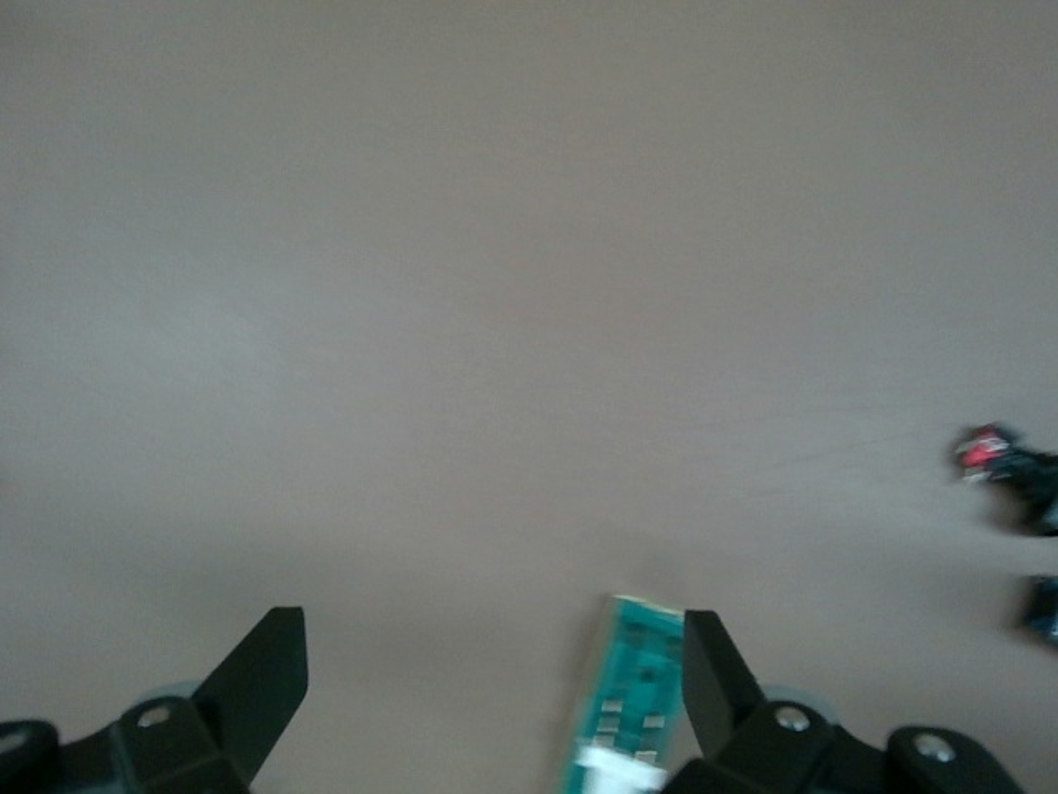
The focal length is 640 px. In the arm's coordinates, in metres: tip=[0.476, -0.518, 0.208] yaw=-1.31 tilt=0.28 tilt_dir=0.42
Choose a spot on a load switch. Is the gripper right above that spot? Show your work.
Load switch: at (632, 692)
Going straight down, the gripper lands at: (536, 576)
Offset right in the picture ≈ 0.049 m
Offset up in the picture ≈ -0.053 m
Picture right, in the arm's axes = (cos(yaw), sin(yaw)) = (cos(-1.31), sin(-1.31)) = (0.258, -0.966)
Picture up, in the arm's axes = (-sin(yaw), cos(yaw)) = (0.966, 0.258)
Move = offset right × picture right + offset up × picture up = 0.049 × (0.258, -0.966) + (-0.053) × (0.966, 0.258) = (-0.039, -0.061) m
New position = tip + move = (0.476, -0.518) + (-0.039, -0.061) = (0.437, -0.579) m
Distance to move = √((-0.039)² + (-0.061)²) = 0.072 m
Lined up (within 0.02 m)? 0.072 ≥ 0.02, so no
